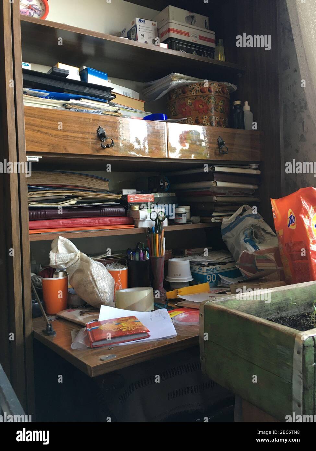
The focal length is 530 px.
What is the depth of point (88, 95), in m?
1.62
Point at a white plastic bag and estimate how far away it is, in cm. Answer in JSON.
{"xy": [83, 273], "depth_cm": 153.5}
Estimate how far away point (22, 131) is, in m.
1.44
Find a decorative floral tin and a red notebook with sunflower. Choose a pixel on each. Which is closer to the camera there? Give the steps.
Decorative floral tin: pixel (200, 103), depth ≈ 189.6 cm
Red notebook with sunflower: pixel (116, 331), depth ≈ 133.7 cm
Comparison: 133.7 < 189.6
Closer: red notebook with sunflower
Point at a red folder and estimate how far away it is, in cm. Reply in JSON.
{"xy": [80, 228], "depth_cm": 164.7}
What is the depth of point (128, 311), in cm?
148.3
